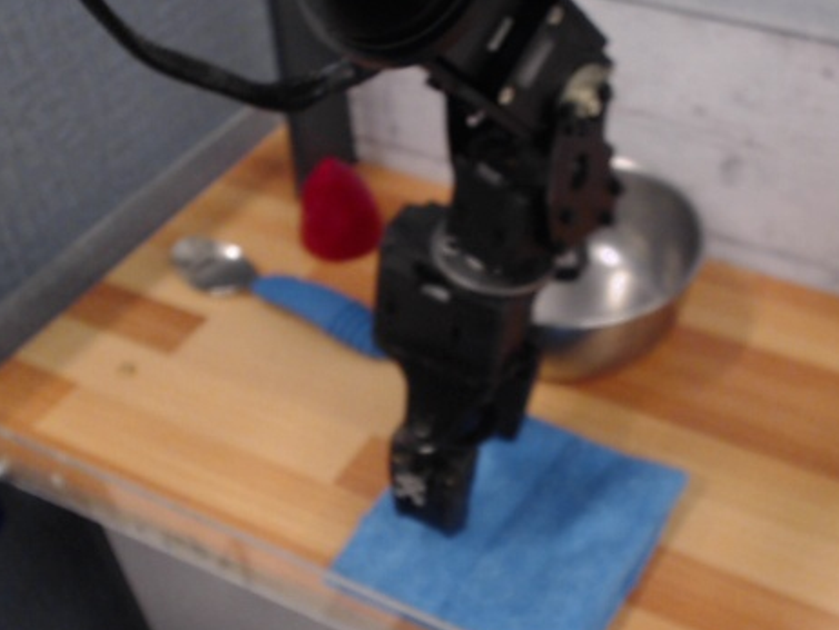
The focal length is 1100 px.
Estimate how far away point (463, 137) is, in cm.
34.4
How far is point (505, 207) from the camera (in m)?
0.332
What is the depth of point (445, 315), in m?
0.367
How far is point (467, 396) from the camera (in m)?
0.373
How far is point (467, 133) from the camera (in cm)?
34.5
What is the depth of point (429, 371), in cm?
37.9
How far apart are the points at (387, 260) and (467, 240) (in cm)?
2.9
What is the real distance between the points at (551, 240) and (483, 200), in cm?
2.4
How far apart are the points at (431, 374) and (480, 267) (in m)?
0.047
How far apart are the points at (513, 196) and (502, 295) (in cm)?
3.4
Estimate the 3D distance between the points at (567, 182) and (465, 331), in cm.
6.9
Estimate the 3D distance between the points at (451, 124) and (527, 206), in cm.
3.5
